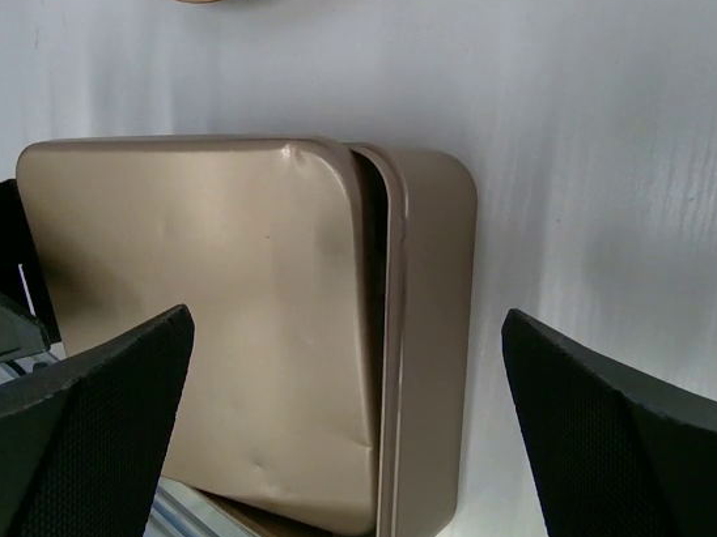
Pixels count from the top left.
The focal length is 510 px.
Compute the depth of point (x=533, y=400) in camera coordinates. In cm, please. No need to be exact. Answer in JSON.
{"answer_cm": 13}

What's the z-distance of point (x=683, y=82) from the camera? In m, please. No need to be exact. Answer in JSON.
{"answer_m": 0.17}

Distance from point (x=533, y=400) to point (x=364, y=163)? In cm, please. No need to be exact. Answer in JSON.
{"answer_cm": 9}

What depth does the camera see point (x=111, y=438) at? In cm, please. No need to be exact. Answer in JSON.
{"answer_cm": 10}

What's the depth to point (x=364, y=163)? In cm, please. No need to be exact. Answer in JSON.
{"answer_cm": 18}

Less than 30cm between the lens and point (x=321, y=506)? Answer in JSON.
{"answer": true}

